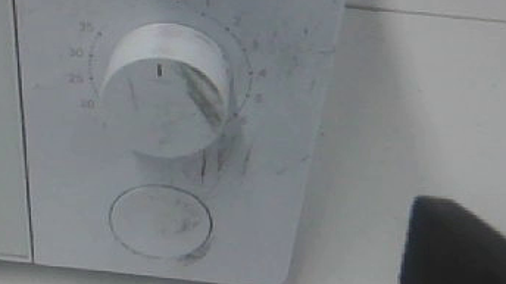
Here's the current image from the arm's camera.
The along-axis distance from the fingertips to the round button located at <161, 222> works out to 0.118 metres.
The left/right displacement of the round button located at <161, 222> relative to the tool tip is 0.009 metres to the left.
